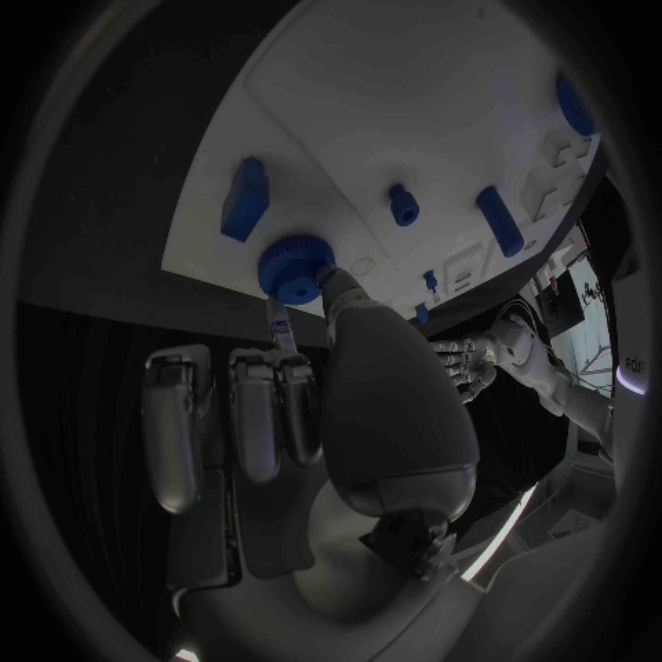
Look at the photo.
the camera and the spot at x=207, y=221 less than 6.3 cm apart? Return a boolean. false
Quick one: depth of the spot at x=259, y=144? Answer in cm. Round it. approximately 6 cm
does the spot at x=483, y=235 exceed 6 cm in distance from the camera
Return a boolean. true
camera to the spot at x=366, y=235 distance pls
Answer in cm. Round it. approximately 13 cm
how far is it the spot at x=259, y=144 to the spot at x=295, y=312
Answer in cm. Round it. approximately 17 cm
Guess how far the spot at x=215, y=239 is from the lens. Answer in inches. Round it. approximately 4 in
